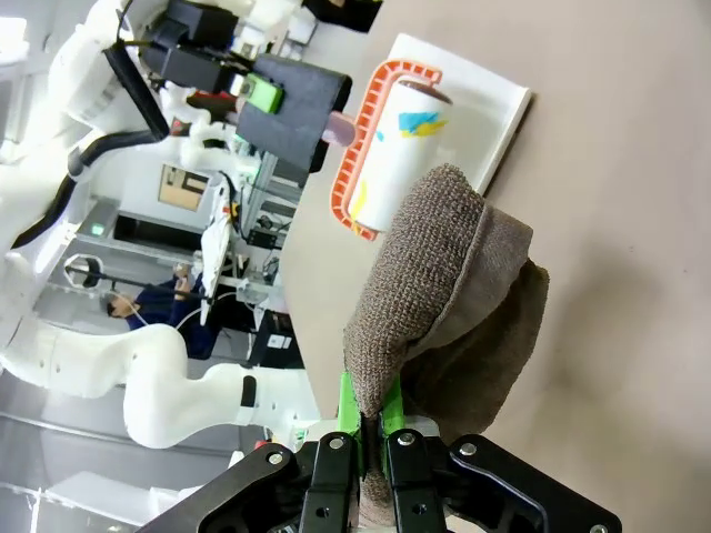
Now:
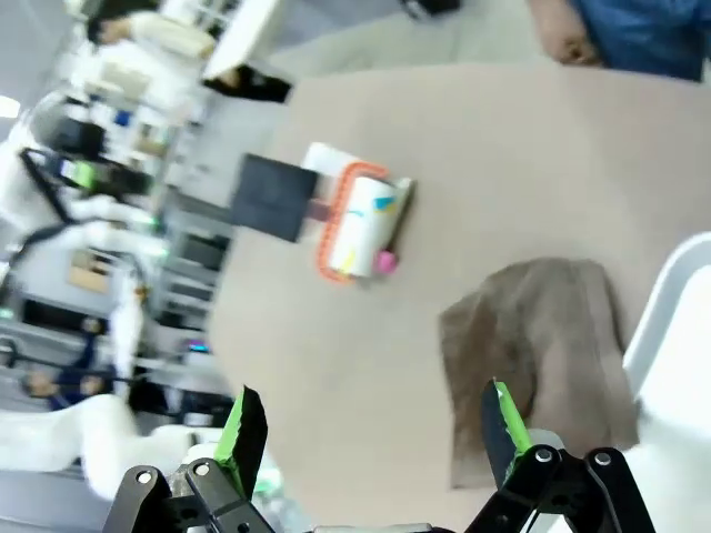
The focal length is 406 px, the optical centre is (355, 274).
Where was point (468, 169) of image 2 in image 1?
[609, 82]
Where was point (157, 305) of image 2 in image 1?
[245, 224]
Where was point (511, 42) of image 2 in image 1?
out of view
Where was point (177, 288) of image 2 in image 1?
[268, 206]
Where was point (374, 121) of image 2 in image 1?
[479, 18]
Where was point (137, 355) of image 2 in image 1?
[221, 274]
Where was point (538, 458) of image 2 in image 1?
on the gripper
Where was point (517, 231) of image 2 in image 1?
[683, 185]
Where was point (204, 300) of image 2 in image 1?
hidden
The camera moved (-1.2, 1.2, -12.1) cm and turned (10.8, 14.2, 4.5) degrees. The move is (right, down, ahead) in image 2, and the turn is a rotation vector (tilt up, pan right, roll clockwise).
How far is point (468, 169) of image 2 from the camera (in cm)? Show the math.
Match in image 1: (609, 82)
Lens distortion: too large to triangulate
Depth by eye ≈ 38.7 cm
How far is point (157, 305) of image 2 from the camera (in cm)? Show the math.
Match in image 1: (245, 224)
Lens distortion: too large to triangulate
Depth by eye ≈ 191.2 cm
